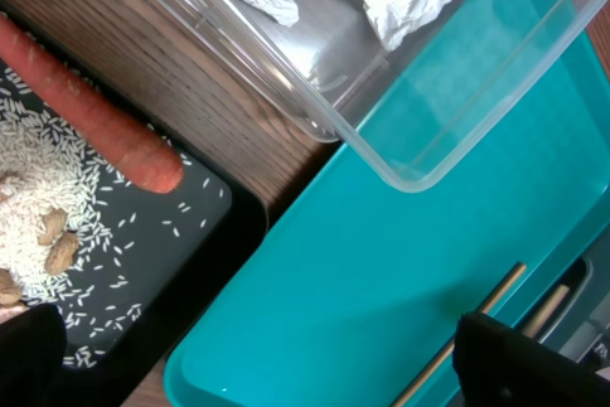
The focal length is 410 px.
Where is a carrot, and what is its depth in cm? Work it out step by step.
Location: (117, 135)
Opposite edges: (55, 111), (82, 81)
Span in pixels = √((82 - 55)² + (111 - 81)²) = 40 px
Physical span ≈ 2.0 cm
Distance from the camera = focal length · physical span / span in pixels = 410 · 2.0 / 40 = 20.5 cm
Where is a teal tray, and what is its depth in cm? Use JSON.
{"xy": [323, 329], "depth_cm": 34.1}
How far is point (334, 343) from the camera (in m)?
0.351
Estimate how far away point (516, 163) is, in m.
0.350
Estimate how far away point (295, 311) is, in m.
0.324
